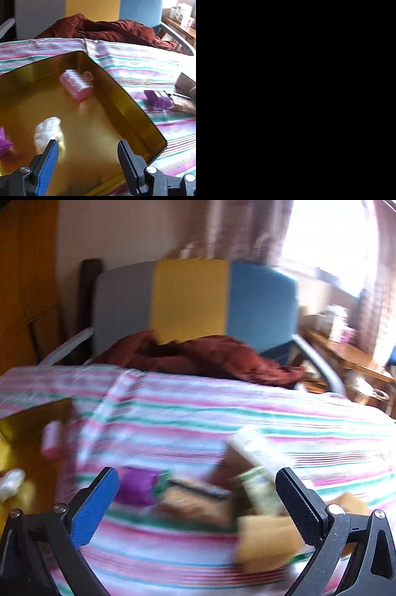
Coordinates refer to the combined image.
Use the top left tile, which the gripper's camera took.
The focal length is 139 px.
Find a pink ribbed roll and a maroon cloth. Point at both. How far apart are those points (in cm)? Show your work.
Pink ribbed roll: at (76, 84), depth ≈ 25.8 cm
Maroon cloth: at (109, 29), depth ≈ 54.9 cm
Gap across the image ≈ 32.3 cm
Depth gap = 54.9 - 25.8 = 29.1 cm
Distance = sqrt(gap across the image^2 + depth gap^2) = sqrt(32.3^2 + 29.1^2) = 43.5 cm
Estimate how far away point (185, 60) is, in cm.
46.8
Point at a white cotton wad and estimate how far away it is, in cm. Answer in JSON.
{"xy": [48, 131], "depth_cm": 19.0}
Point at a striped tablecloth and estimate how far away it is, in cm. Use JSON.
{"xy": [192, 140], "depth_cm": 23.2}
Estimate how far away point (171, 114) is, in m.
0.274
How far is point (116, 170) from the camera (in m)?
0.197
